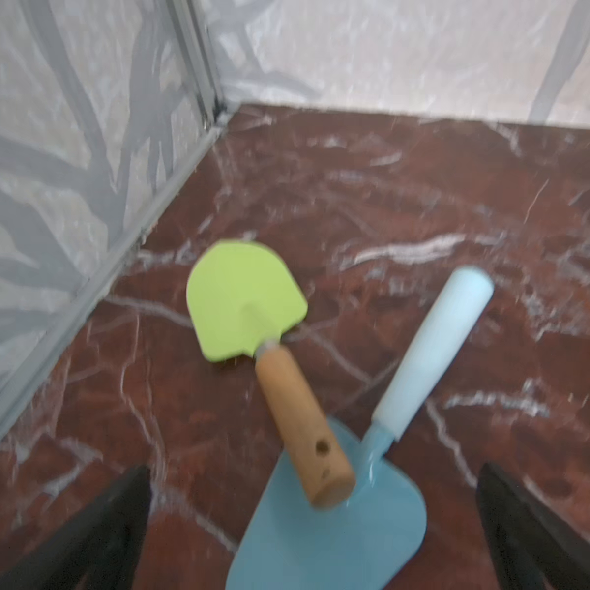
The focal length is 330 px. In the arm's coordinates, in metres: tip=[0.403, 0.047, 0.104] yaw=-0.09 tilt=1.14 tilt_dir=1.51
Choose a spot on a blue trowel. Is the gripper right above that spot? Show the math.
Blue trowel: pixel (333, 536)
Spot straight below the gripper: (321, 508)
Error right in the image: about 0.005 m
Error up in the image: about -0.009 m
Image right, in the arm's axes = (cos(yaw), sin(yaw)) = (cos(-0.09), sin(-0.09)) = (0.996, -0.090)
Image up, in the arm's axes = (-sin(yaw), cos(yaw)) = (0.090, 0.996)
Move = error right * image right + error up * image up = 0.005 * (0.996, -0.090) + (-0.009) * (0.090, 0.996) = (0.004, -0.009) m
Target = tip + move = (0.403, 0.047) + (0.004, -0.009) = (0.407, 0.038) m
Length of the move = sqrt(0.004^2 + (-0.009)^2) = 0.010 m
Lined up (within 0.02 m)? 0.010 < 0.02, so yes
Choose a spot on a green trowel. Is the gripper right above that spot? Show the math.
Green trowel: pixel (246, 299)
Spot straight below the gripper: (321, 508)
Error right in the image: about -0.049 m
Error up in the image: about 0.119 m
Image right, in the arm's axes = (cos(yaw), sin(yaw)) = (cos(-0.09), sin(-0.09)) = (0.996, -0.090)
Image up, in the arm's axes = (-sin(yaw), cos(yaw)) = (0.090, 0.996)
Move = error right * image right + error up * image up = -0.049 * (0.996, -0.090) + 0.119 * (0.090, 0.996) = (-0.038, 0.123) m
Target = tip + move = (0.403, 0.047) + (-0.038, 0.123) = (0.365, 0.170) m
Length of the move = sqrt((-0.038)^2 + 0.123^2) = 0.129 m
Lined up (within 0.02 m)? 0.129 >= 0.02, so no
